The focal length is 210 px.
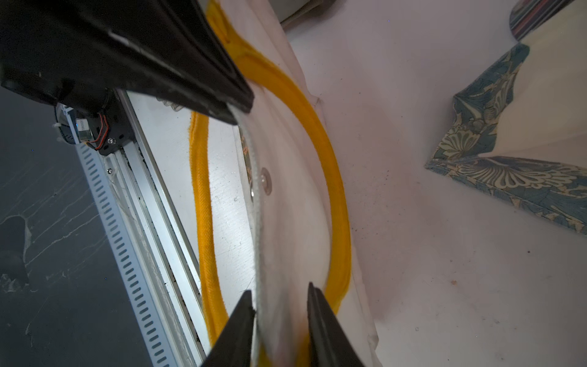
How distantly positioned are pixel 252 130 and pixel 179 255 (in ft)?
1.07

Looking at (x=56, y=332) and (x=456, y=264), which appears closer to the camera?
(x=456, y=264)

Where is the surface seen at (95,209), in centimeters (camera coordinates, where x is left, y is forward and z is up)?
(34.1, 37.3, -4.5)

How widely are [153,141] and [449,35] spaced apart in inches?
19.71

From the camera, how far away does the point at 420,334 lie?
275 mm

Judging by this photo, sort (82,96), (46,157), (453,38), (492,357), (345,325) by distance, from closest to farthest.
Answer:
(345,325)
(492,357)
(453,38)
(82,96)
(46,157)

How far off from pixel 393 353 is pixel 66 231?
57.6 cm

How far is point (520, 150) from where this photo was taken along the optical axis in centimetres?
17.4

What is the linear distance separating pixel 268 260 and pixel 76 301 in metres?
0.49

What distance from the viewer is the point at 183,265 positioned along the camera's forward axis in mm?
339

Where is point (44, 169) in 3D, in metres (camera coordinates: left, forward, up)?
(0.466, 0.400, 0.026)

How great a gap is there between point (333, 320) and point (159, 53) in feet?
0.34

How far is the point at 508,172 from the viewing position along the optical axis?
24.9 centimetres

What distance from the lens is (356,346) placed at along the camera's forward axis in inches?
8.24

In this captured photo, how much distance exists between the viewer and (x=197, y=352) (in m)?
0.32

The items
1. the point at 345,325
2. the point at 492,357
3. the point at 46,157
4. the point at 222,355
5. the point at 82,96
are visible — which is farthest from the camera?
the point at 46,157

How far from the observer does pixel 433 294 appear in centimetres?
27.6

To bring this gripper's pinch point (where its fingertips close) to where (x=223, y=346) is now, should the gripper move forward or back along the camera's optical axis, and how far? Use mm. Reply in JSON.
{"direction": "back", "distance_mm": 28}

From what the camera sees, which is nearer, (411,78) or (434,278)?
(434,278)

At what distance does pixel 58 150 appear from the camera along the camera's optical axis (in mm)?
399

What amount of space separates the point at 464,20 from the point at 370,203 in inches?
11.33

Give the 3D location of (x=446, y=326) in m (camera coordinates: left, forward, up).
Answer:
(-0.215, 0.271, -0.176)

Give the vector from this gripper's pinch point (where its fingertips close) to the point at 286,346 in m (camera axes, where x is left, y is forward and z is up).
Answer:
(0.000, -0.017, -0.007)

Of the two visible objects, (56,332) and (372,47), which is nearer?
(372,47)

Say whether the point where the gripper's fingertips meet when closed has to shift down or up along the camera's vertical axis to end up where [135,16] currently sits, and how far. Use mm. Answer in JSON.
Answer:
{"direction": "up", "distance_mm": 95}

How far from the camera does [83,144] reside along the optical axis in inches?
15.33

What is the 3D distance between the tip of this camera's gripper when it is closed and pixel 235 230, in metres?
0.25
